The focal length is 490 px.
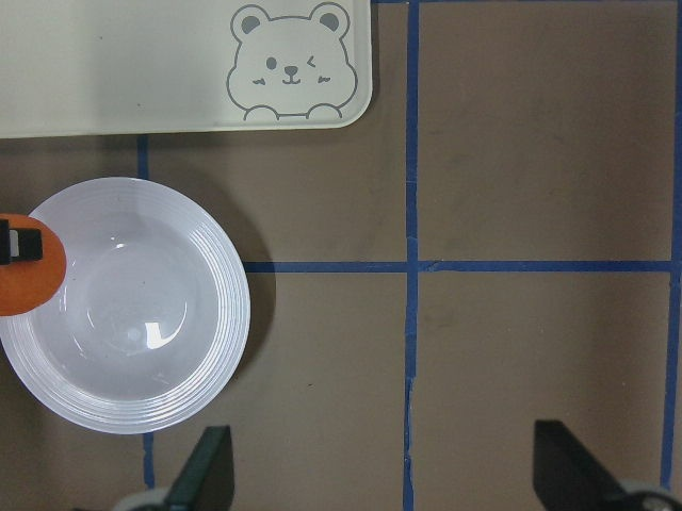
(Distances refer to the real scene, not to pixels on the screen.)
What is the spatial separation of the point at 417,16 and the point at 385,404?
0.35m

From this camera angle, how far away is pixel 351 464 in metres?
0.46

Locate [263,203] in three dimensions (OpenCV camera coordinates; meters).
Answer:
(-0.076, -0.044, 0.445)

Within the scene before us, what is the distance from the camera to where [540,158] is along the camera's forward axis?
0.44 m

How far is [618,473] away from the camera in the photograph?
45.6 centimetres

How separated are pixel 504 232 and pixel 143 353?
1.134 feet

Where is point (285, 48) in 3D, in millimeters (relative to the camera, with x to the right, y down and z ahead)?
(-55, -179, 433)

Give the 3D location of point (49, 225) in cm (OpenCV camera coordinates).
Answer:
(-25.3, -2.3, 41.7)

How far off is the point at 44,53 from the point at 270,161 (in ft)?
0.73

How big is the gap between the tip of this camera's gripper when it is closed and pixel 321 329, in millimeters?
295

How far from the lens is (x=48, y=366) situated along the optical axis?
0.43 metres

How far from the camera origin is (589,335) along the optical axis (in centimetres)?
44.8

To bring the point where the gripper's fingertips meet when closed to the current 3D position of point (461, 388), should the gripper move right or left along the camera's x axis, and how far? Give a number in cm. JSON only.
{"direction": "right", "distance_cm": 9.5}

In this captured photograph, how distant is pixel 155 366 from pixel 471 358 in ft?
0.94

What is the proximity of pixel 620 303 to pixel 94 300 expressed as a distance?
0.48 meters

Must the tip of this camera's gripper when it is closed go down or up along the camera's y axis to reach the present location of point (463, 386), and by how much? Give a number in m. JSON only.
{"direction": "down", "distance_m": 0.064}

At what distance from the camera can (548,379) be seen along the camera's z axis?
45.1 centimetres

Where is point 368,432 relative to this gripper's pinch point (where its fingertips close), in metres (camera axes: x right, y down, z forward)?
(0.008, 0.108, 0.298)

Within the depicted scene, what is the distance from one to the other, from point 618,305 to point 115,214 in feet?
1.48

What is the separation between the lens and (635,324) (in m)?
0.45

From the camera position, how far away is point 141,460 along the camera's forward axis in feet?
1.52

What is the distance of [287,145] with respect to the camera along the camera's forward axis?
17.35 inches
